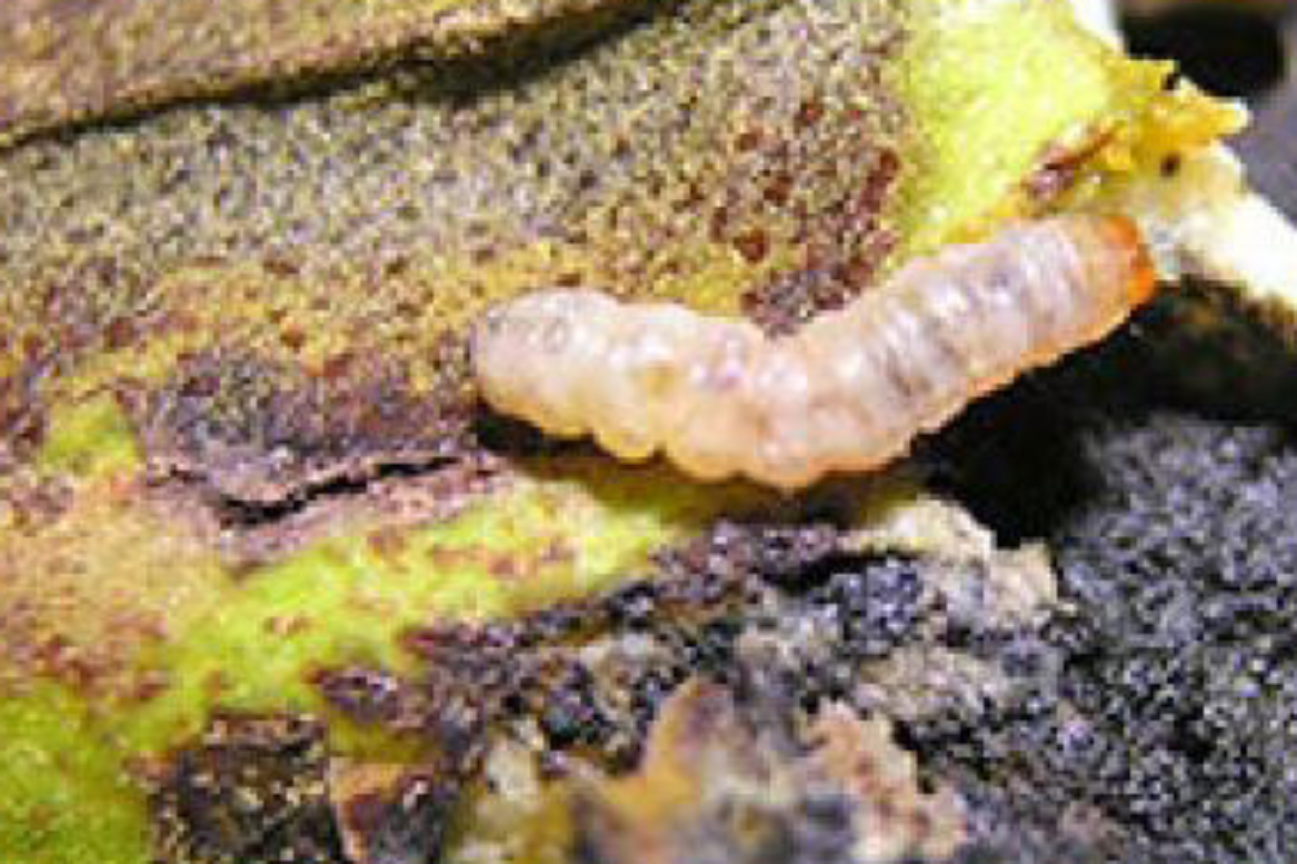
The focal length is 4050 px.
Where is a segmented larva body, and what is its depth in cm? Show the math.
Position in the image: (811, 365)
Edge pixels: (491, 405), (1145, 298)
Apparent size = √((1145 - 491)² + (405 - 298)²) = 663 px
Physical size ≈ 1.1 cm
Depth = focal length × physical size / apparent size = 4050 × 1.1 / 663 = 6.7 cm
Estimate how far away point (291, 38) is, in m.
0.072
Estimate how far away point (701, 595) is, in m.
0.068
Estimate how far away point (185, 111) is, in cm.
7.2
